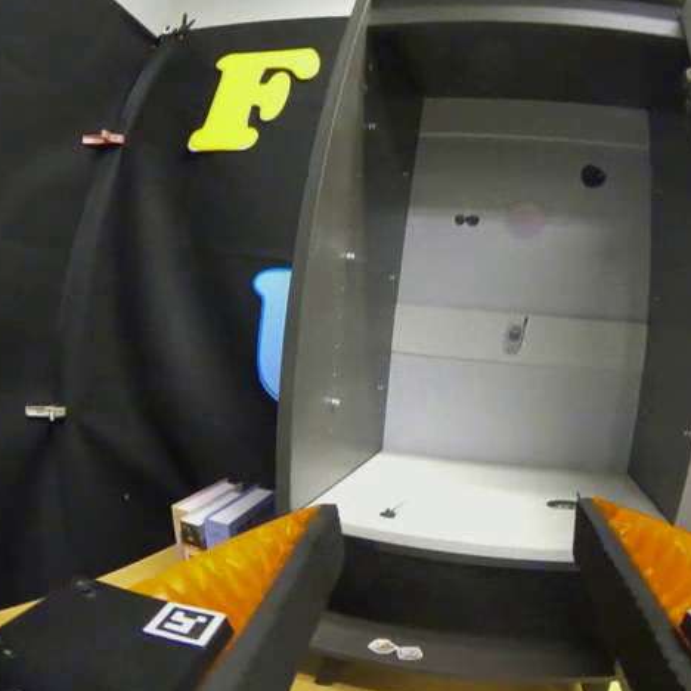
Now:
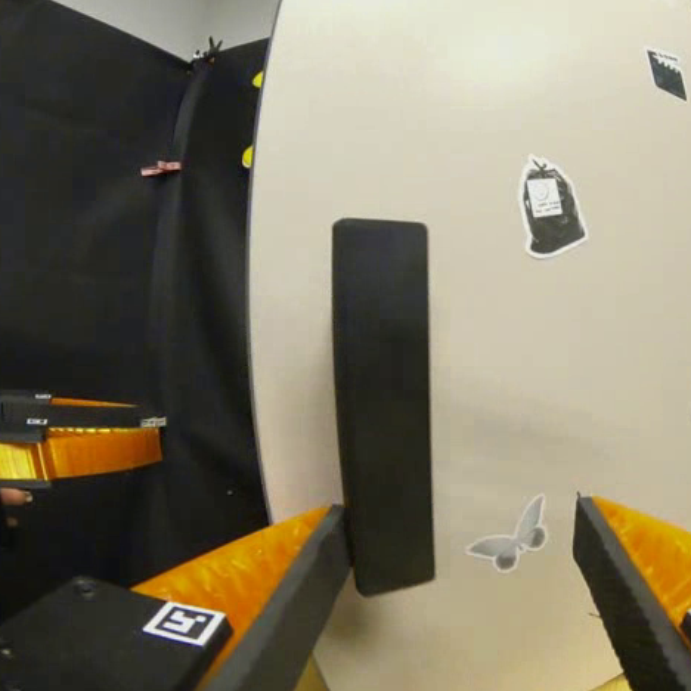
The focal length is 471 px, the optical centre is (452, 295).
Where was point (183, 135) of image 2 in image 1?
[134, 108]
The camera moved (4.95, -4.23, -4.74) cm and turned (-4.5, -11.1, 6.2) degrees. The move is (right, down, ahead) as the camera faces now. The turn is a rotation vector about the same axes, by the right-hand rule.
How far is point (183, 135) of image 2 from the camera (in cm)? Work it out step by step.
Match in image 1: (134, 108)
Lens distortion: too large to triangulate
Depth by eye ~ 108.7 cm
